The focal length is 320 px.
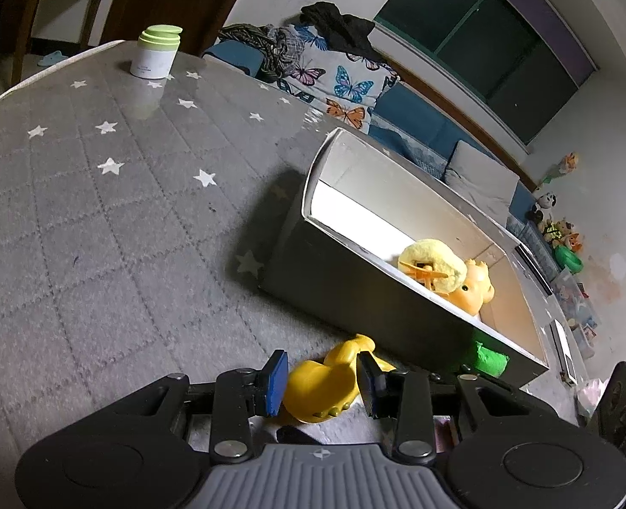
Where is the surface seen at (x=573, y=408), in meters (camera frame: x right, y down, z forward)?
(0.470, 0.265, 0.367)

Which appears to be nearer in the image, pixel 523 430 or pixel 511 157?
pixel 523 430

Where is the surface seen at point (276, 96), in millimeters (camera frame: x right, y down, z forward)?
(-65, -280, 506)

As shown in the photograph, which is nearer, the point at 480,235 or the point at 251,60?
the point at 480,235

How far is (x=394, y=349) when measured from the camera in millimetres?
234

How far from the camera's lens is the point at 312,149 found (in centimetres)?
41.9

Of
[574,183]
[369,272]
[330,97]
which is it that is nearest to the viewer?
[369,272]

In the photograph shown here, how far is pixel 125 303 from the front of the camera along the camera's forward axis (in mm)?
161

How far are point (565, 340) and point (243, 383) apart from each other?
70.5cm

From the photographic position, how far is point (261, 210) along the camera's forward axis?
0.916 ft

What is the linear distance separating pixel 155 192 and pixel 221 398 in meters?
0.202

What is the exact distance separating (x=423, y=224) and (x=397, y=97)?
5.460 feet

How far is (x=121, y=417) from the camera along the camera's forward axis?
0.199 feet

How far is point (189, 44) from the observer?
1.671m

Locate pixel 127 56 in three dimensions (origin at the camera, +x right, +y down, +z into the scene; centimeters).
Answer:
(-30.1, -32.9, 37.2)

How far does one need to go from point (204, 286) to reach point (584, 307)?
2237 millimetres

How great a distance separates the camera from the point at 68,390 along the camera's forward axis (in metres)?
0.112

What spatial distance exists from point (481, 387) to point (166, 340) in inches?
6.25

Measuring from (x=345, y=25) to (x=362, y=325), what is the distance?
1673 millimetres

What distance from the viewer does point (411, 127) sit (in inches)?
71.81

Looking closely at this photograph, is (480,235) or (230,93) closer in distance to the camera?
(480,235)

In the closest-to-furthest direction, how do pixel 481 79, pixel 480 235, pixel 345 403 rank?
1. pixel 345 403
2. pixel 480 235
3. pixel 481 79

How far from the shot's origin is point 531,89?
217.1 centimetres
